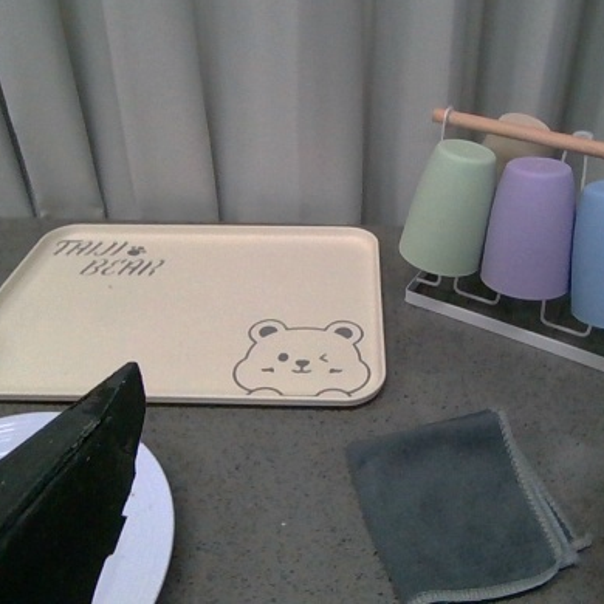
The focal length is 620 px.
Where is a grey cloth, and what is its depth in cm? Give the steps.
Location: (465, 525)
Endpoints: (372, 536), (543, 486)
Size in the image = √((543 − 372)² + (536 − 486)²) = 178 px
Physical size ≈ 12.1 cm
Distance from the camera = focal length × physical size / size in the image = 620 × 12.1 / 178 = 42.1 cm
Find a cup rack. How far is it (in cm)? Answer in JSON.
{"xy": [544, 326], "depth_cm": 56.5}
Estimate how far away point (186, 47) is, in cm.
63.7
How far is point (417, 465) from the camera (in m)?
0.432
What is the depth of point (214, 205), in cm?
74.5
